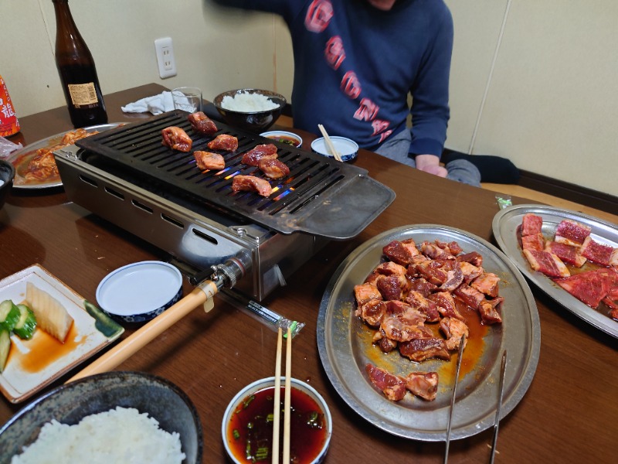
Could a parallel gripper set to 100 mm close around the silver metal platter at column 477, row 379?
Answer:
No.
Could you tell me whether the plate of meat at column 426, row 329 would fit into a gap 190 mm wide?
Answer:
No.
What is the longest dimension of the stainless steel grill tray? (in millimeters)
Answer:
384
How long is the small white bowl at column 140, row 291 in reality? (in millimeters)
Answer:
99
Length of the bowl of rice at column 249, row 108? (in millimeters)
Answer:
123
